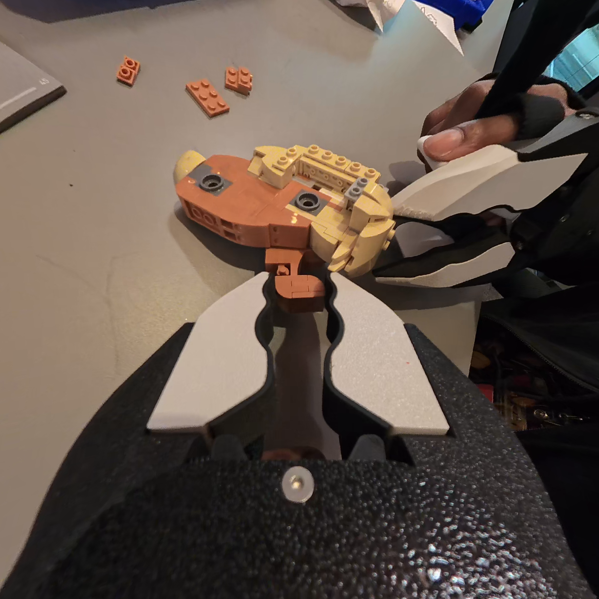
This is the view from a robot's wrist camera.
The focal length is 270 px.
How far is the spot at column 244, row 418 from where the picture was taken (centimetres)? Approximately 6.8 cm
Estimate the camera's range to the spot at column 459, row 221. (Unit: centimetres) Approximately 18.9 cm
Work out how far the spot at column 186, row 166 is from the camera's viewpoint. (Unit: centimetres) Approximately 14.5 cm
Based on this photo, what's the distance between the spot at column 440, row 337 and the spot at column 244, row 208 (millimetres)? Approximately 173 mm
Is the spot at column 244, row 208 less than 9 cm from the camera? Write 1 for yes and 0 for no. 0
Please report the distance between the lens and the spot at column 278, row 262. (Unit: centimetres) Approximately 13.4 cm
